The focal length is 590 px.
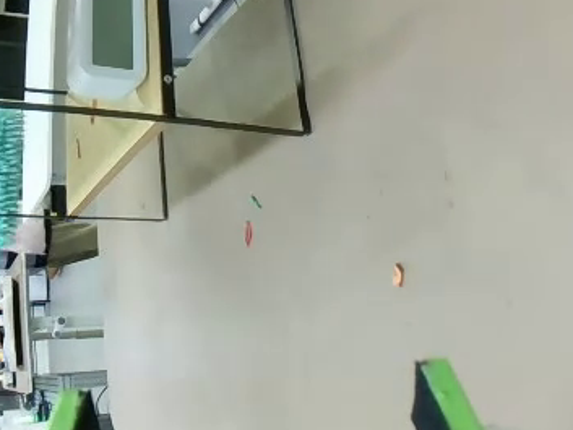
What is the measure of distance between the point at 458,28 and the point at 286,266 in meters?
0.314

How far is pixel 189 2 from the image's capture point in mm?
2527

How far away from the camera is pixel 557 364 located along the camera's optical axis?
35.3 cm

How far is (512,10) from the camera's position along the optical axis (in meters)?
0.384

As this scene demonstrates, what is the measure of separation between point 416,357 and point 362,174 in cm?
16.9

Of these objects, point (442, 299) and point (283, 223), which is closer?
point (442, 299)

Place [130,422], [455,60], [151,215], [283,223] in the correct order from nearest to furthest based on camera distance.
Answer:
[455,60] → [283,223] → [151,215] → [130,422]

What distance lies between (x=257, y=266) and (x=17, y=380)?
6.618ft

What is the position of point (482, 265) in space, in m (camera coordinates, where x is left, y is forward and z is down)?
(-0.144, 0.412, 0.037)

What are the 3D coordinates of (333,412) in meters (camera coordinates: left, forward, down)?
(-0.048, 0.552, 0.194)

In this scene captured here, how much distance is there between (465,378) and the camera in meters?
0.419

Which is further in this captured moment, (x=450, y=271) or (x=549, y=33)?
(x=450, y=271)

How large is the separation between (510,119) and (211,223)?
0.474m

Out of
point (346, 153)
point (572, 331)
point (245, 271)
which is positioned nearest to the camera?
point (572, 331)

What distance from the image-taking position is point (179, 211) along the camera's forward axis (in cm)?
87.1

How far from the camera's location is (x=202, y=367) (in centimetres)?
79.9

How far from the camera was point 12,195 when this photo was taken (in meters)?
0.976

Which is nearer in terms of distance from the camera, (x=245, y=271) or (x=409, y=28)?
(x=409, y=28)

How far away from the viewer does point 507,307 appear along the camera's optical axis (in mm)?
392

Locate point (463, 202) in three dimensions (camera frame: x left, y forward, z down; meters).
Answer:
(-0.134, 0.428, -0.009)

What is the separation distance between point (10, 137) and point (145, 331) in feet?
1.443

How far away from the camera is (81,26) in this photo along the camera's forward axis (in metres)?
0.526

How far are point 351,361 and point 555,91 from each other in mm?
303
